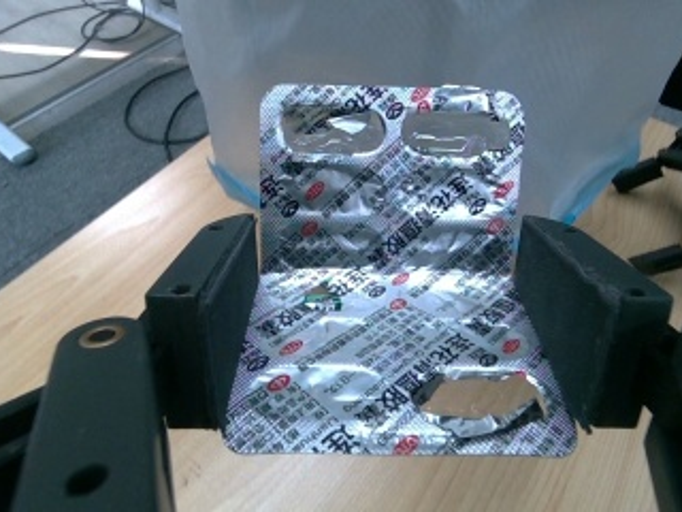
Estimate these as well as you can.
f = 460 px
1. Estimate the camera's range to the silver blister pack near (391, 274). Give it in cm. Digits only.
12.7
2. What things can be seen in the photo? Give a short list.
Blister pack, black gripper jaws, whitish translucent bag or bin, table, dark cables
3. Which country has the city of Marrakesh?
Morocco
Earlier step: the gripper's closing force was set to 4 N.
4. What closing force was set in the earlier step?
4 N
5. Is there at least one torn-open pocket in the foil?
Yes, there is.
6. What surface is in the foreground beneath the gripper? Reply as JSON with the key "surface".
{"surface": "light wooden tabletop"}
